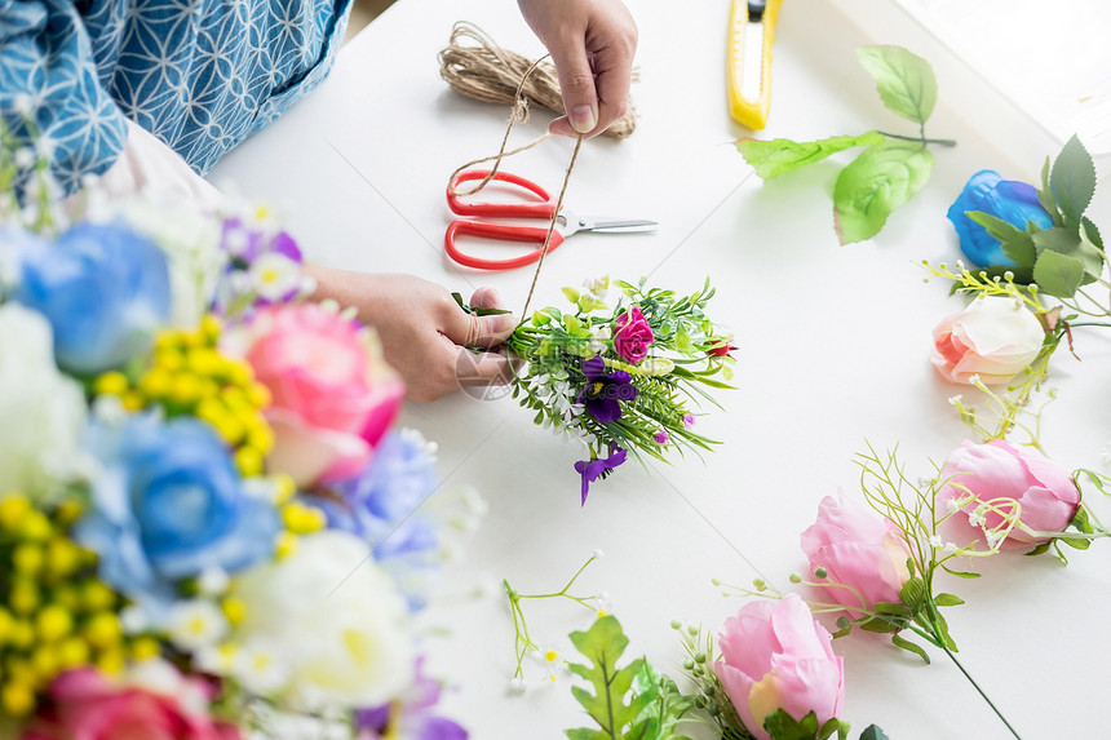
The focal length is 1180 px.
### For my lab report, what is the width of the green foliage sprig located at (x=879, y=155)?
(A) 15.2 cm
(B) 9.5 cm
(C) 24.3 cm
A

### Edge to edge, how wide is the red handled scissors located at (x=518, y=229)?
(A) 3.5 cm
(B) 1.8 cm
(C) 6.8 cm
C

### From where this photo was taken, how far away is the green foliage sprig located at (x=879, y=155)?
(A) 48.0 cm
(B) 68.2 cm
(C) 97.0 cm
C

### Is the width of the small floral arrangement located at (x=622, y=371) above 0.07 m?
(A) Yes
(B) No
A

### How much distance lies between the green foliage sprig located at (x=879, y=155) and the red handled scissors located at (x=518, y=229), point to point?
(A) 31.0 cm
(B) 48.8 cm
A

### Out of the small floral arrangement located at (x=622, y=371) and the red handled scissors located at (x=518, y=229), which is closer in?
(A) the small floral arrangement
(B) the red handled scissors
A

